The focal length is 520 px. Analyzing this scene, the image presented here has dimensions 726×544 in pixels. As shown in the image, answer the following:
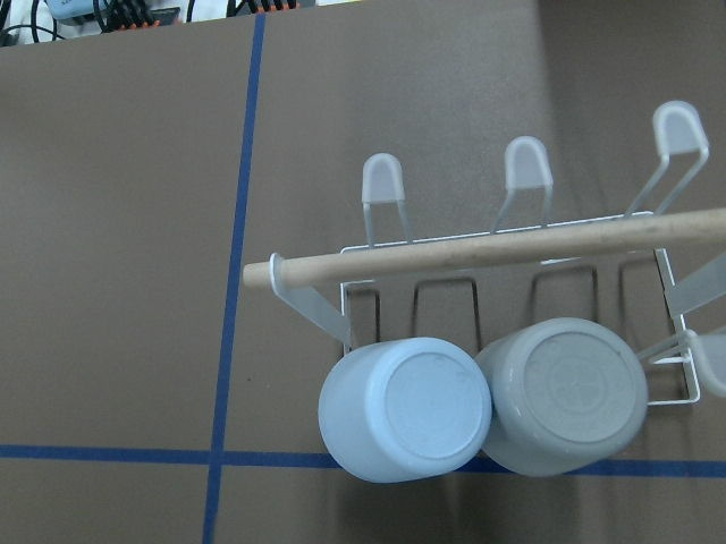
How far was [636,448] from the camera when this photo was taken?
0.340m

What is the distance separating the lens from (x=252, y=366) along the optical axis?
40.1 cm

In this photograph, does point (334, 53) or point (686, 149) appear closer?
point (686, 149)

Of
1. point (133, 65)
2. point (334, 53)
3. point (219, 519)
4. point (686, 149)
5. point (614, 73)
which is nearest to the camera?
point (686, 149)

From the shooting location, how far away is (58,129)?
0.502 meters

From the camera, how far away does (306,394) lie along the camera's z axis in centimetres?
38.7

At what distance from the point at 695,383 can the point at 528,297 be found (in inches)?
4.65

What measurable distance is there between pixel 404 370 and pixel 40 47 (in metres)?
0.545

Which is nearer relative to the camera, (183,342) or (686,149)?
(686,149)

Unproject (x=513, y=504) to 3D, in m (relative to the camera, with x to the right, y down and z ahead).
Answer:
(0.097, 0.154, 0.343)

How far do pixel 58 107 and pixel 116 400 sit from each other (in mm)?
298

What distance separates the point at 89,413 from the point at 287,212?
224mm

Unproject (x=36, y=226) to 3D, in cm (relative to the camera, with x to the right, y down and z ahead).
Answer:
(-29.7, -4.0, 47.5)

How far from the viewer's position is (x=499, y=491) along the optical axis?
0.347 m

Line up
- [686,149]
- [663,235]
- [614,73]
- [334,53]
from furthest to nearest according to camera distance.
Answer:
[334,53], [614,73], [686,149], [663,235]

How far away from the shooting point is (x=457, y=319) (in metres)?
0.380

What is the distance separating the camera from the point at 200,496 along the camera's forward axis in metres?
0.380

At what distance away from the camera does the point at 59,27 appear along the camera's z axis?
2.204 ft

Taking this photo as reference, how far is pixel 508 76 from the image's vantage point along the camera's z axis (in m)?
0.432

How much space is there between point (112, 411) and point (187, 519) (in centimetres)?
10.4

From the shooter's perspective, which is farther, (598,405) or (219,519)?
(219,519)

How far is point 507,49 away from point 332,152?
17.0cm

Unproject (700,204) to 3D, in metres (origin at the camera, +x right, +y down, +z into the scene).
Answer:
(0.241, -0.047, 0.375)
